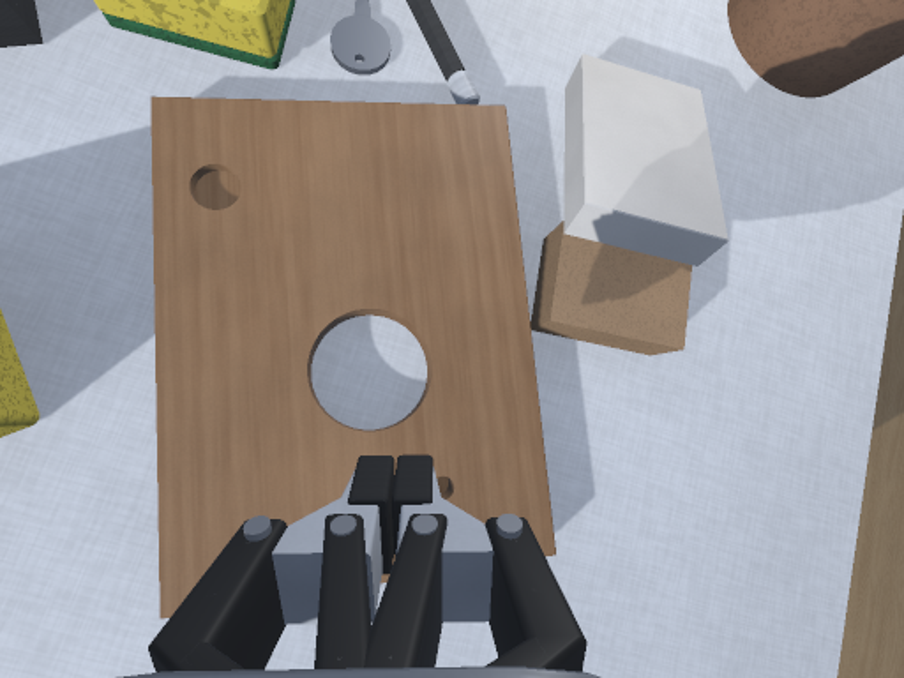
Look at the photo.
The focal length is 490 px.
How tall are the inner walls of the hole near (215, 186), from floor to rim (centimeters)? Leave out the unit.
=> 0.5
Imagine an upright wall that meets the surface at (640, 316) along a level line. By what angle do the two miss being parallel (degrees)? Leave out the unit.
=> 90
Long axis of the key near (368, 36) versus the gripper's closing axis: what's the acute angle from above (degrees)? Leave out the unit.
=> 77
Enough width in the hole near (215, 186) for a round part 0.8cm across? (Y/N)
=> Y
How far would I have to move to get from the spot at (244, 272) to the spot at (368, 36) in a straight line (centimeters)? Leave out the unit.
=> 11.4
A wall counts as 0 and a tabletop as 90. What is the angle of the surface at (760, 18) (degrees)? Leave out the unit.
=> 6
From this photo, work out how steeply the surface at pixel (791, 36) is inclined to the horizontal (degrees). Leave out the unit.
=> 84
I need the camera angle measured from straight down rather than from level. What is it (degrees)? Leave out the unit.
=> 13
